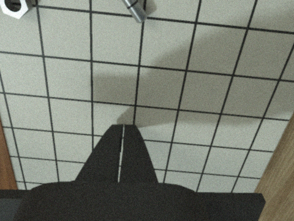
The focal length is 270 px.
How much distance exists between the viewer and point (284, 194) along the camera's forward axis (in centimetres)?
111.6

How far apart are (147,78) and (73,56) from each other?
0.146 feet

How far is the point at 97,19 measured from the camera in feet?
0.461

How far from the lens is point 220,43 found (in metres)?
0.146

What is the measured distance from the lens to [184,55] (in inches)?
5.93

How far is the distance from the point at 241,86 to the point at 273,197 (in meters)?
1.145

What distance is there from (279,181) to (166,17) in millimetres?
1122

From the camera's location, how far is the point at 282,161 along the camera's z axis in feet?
3.325

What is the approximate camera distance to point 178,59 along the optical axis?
152 millimetres

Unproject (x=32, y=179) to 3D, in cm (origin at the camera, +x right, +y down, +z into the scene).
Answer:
(-9.1, 5.5, 21.2)

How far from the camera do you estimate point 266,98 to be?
6.51 inches

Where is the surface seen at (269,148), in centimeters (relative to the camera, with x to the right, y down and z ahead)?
(8.5, 2.7, 18.8)

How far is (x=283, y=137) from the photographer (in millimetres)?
949

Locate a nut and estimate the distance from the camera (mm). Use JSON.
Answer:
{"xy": [14, 10], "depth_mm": 135}
